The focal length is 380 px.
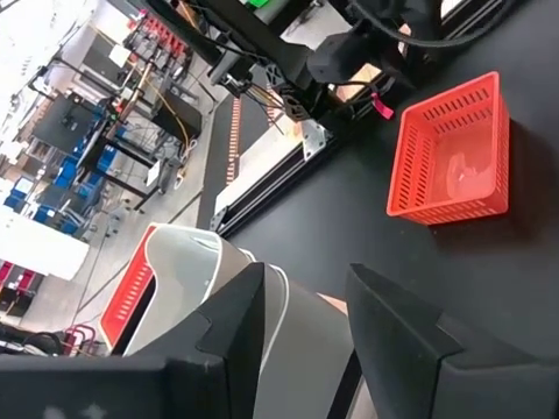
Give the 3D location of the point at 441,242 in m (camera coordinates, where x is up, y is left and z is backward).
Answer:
(-0.036, -0.173, -0.405)

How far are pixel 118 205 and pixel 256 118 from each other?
2669 millimetres

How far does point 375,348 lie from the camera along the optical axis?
0.272ft

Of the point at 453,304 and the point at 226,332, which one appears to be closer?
the point at 226,332

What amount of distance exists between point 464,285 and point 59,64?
5.07m

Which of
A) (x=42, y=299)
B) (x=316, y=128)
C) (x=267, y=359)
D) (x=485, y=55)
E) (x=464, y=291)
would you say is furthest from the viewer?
(x=42, y=299)

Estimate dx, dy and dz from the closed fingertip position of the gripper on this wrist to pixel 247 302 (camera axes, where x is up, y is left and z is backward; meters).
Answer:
(0.001, 0.015, 0.032)

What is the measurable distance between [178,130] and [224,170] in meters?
1.34

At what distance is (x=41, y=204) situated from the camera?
15.632ft

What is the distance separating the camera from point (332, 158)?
63.7 centimetres

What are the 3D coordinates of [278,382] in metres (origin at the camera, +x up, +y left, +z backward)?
(-0.088, 0.000, -0.190)

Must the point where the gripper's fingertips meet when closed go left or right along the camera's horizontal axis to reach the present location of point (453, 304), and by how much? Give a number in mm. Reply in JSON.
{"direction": "right", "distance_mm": 159}

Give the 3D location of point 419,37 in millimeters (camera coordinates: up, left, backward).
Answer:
(184, -150, -407)

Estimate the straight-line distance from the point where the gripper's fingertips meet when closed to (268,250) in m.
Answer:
0.54

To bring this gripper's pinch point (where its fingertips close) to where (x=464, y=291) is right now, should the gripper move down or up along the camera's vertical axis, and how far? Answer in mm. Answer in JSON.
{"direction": "down", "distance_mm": 58}

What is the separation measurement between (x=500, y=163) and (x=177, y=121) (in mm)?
4224

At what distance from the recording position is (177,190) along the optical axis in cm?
397.9

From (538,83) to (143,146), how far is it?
4.63m

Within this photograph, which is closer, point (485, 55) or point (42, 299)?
point (485, 55)

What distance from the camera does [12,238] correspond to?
4.69 m

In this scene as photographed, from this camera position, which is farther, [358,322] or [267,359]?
[267,359]

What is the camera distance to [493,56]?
47.6cm

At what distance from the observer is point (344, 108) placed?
626 millimetres

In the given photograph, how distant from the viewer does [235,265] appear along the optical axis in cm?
18.3

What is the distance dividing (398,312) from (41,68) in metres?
5.36

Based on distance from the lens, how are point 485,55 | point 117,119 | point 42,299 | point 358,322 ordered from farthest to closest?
point 42,299 > point 117,119 > point 485,55 > point 358,322

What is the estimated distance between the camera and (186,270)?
0.962 ft
